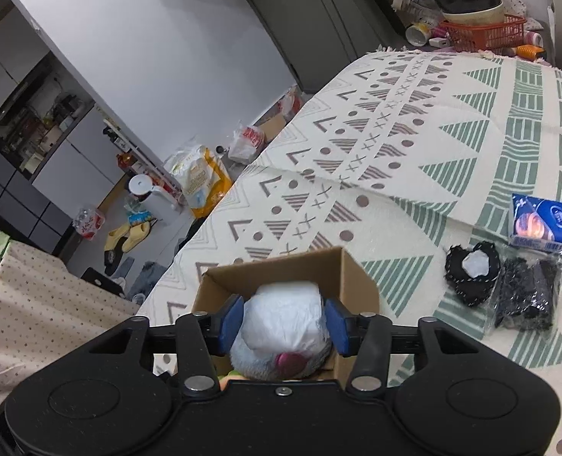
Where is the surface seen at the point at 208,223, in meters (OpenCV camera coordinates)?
(-0.124, -0.008, 0.478)

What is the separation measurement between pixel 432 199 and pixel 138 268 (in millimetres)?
1422

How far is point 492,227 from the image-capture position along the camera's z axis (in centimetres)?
22.6

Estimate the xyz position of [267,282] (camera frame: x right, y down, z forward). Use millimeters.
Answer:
(-13, 52, 267)

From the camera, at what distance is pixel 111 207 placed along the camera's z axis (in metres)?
2.068

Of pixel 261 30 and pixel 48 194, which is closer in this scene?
pixel 261 30

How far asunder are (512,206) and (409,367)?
177mm

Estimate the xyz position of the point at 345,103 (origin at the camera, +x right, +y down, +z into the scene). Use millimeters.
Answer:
(116, -225, 472)

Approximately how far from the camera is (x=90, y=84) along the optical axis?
888mm

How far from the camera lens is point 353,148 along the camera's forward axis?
1.353 ft

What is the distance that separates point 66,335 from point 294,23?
1.556 metres

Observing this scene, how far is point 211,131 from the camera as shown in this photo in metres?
1.349

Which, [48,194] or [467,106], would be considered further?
[48,194]

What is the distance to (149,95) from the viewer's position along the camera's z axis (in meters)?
1.084

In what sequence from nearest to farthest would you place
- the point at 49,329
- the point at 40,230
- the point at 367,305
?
the point at 367,305 < the point at 49,329 < the point at 40,230

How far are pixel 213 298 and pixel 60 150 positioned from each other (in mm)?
2315

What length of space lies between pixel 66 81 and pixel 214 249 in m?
2.684

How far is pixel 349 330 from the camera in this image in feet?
0.305

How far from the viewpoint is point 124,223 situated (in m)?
1.763

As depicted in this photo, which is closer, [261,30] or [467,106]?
[467,106]

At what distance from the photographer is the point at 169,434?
3.9 centimetres

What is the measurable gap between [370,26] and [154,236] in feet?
4.517

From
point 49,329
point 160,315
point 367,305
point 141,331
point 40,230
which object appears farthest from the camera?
point 40,230
